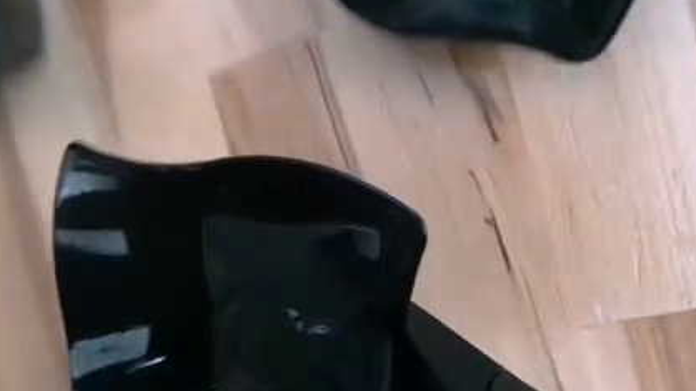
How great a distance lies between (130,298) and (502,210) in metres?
0.10

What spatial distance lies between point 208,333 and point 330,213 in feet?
0.12

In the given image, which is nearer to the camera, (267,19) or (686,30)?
(686,30)

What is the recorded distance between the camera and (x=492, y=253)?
0.494 ft

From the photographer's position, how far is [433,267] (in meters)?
0.16

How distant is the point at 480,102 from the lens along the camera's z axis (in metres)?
0.15

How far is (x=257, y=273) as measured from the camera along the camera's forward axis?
11.0cm

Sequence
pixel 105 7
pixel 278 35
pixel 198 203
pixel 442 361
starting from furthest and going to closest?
pixel 105 7, pixel 278 35, pixel 198 203, pixel 442 361

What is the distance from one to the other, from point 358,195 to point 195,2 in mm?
106

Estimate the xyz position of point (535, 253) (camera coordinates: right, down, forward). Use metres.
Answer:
(0.051, 0.016, 0.147)

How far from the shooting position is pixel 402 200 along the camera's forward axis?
0.518ft

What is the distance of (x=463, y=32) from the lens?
132mm

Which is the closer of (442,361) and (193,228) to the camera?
(442,361)

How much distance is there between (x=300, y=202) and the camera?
4.24 inches

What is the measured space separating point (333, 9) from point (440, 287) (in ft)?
0.28

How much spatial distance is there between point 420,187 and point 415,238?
54mm

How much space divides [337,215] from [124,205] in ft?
0.15

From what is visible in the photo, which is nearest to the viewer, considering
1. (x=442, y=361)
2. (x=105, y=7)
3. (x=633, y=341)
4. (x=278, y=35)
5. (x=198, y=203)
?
(x=442, y=361)

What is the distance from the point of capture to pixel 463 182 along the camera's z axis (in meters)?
0.15

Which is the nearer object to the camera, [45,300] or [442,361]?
[442,361]

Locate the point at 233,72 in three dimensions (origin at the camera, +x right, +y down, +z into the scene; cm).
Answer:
(-3.6, -3.9, 17.3)

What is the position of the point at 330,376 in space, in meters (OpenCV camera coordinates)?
(-0.002, 0.024, 0.070)

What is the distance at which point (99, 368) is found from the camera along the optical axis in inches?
4.69
